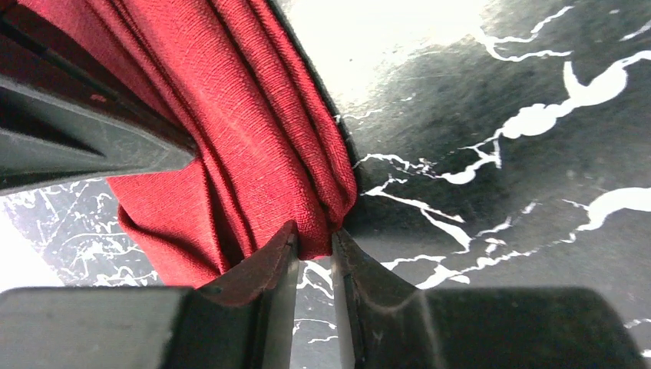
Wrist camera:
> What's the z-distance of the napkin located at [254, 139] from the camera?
0.133 m
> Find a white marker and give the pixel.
can't see any white marker
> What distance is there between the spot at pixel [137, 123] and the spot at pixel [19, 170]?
0.051 m
